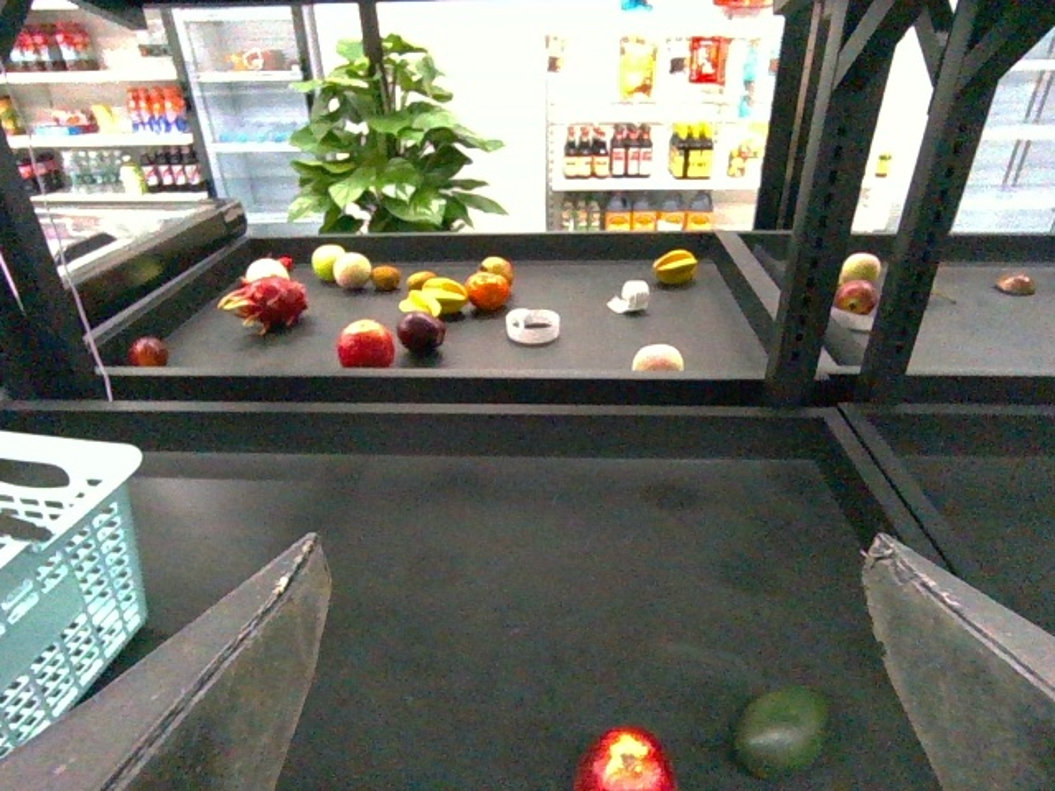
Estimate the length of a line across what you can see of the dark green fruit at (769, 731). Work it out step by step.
Real size ~ 6.4 cm
Opposite edges: (736, 731), (823, 731)
Size in pixels = 823 - 736 = 87 px
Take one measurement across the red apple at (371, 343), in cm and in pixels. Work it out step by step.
Real size ~ 8.9 cm
Opposite edges: (338, 343), (393, 343)
Size in pixels = 393 - 338 = 55 px
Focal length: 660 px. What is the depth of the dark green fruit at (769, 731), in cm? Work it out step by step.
Depth = focal length * real size / size in pixels = 660 * 6.4 / 87 = 48.6 cm
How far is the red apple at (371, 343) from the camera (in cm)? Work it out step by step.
Depth = focal length * real size / size in pixels = 660 * 8.9 / 55 = 106.8 cm
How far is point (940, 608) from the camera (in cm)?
8.2
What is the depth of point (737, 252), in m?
1.438
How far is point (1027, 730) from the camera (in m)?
0.070
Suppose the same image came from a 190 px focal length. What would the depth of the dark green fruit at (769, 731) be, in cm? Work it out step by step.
Depth = focal length * real size / size in pixels = 190 * 6.4 / 87 = 14.0 cm
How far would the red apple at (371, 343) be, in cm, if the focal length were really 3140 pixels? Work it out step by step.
Depth = focal length * real size / size in pixels = 3140 * 8.9 / 55 = 508.1 cm
